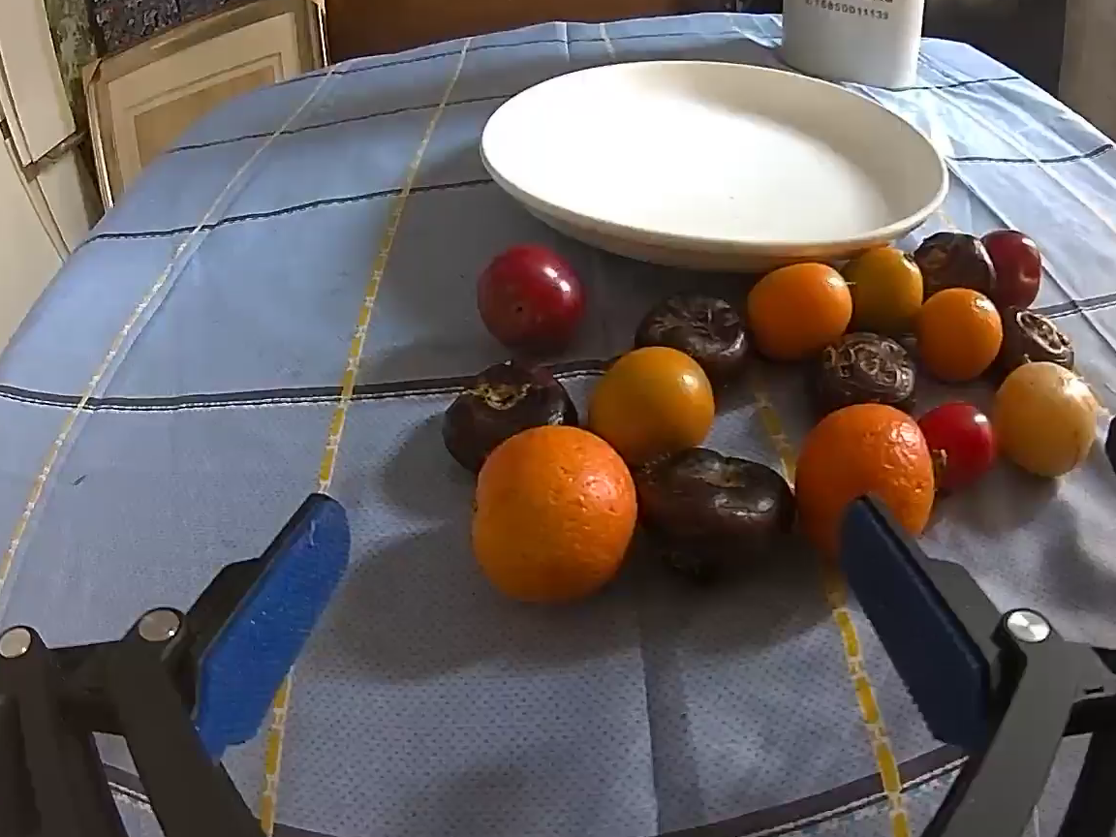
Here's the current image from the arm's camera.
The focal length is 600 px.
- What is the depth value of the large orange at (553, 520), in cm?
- 13.2cm
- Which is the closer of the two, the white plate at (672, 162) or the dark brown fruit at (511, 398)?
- the dark brown fruit
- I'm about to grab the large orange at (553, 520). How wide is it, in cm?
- 3.9cm
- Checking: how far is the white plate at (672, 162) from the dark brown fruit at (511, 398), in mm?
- 205mm
